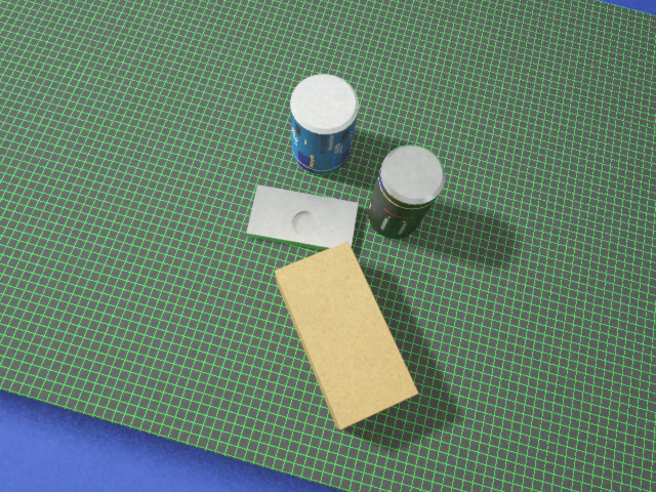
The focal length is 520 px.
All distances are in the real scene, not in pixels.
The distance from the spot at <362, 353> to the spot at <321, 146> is 0.23 meters.
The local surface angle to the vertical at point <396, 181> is 89°.
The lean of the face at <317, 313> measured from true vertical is 90°.
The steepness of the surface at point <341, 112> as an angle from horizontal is 0°.
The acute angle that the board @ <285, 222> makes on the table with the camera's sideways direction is 10°.
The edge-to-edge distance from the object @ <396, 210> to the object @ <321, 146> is 0.05 meters.
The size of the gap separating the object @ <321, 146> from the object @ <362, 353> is 0.11 meters.
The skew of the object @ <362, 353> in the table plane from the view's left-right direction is 67°.
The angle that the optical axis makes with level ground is 73°.
